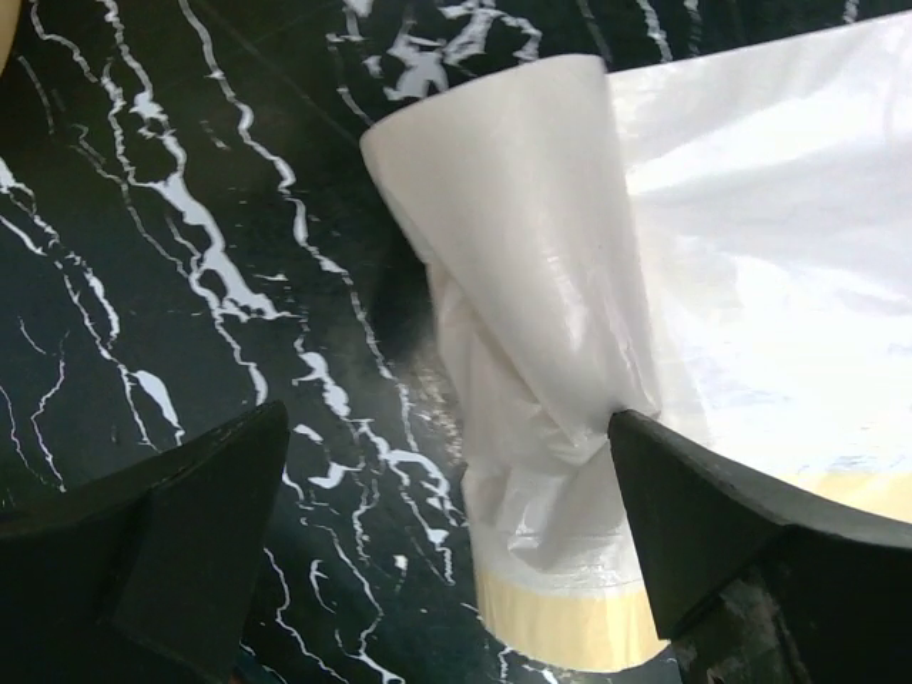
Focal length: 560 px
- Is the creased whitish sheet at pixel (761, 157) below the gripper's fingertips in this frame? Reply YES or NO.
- NO
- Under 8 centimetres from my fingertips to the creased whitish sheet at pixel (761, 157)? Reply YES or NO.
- NO
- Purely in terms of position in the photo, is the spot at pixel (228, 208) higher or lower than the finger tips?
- higher
